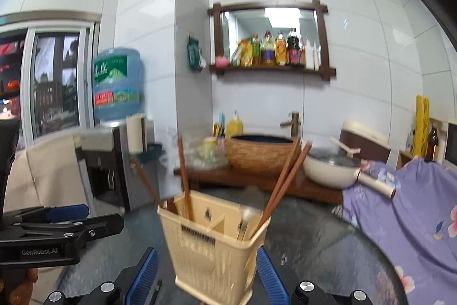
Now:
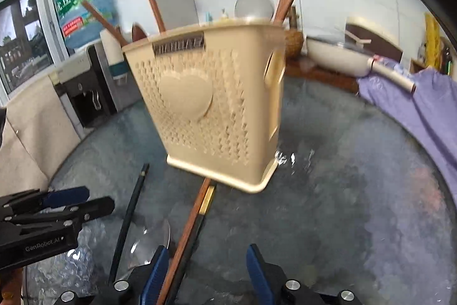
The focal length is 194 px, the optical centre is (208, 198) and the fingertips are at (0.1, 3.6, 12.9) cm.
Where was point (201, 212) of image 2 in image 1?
out of view
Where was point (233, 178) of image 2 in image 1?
[219, 304]
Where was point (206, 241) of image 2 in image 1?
out of view
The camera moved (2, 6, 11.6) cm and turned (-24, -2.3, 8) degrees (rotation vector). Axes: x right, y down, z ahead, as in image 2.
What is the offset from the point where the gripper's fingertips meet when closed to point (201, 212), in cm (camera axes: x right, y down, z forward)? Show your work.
In image 1: out of view, so can't triangulate
Depth: about 18.5 cm
Right of the camera = (x - centre x) * depth / focal length = (201 - 208) * 18.5 / 194 = -0.7 cm
Down from the camera = (y - centre y) * depth / focal length = (212 - 198) * 18.5 / 194 = 1.3 cm
Offset = (right, down, depth) - fingertips = (-0.7, 1.3, 18.5) - (0.1, 3.6, 12.9) = (-0.8, -2.3, 5.6) cm
Between the fingers? no
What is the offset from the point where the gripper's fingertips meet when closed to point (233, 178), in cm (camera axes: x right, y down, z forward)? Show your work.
In image 1: (219, 304)
Lens distortion: too large to triangulate
Depth: about 19.9 cm
Right of the camera = (x - centre x) * depth / focal length = (233 - 208) * 19.9 / 194 = 2.6 cm
Down from the camera = (y - centre y) * depth / focal length = (178 - 198) * 19.9 / 194 = -2.1 cm
Offset = (right, down, depth) - fingertips = (2.6, -2.1, 19.9) - (0.1, 3.6, 12.9) = (2.5, -5.7, 7.0) cm
Between the fingers? no
